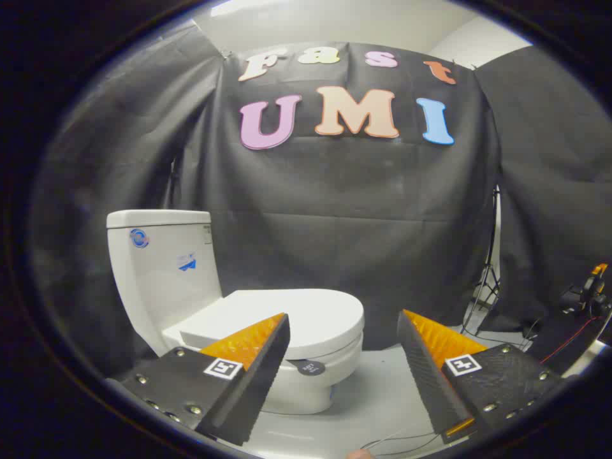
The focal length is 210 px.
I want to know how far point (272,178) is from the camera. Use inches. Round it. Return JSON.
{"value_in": 32}
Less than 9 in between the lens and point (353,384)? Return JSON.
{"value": false}
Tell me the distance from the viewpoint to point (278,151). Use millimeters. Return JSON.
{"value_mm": 811}
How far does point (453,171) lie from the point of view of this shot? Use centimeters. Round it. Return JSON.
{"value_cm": 69}
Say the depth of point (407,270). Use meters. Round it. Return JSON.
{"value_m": 0.74}
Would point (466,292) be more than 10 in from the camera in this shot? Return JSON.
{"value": true}
